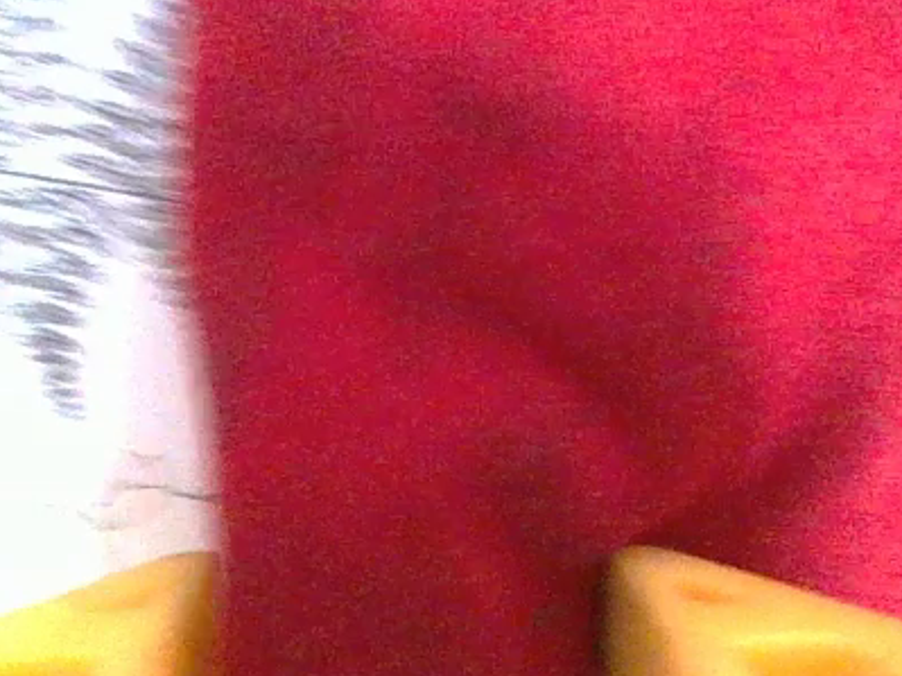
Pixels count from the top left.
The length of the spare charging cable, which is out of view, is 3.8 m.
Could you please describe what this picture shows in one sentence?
A close-up, slightly blurry view shows softly creased red fabric beside a white surface with grey streaks, with two yellow gripper fingertips at the bottom edge.
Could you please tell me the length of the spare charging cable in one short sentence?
The spare charging cable is 3.8 m long.
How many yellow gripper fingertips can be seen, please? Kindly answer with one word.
Two
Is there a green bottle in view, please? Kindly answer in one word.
No
Distance, please: fingertips to the red shirt at (643, 175). I need it in centimeters. Number only.
5.3
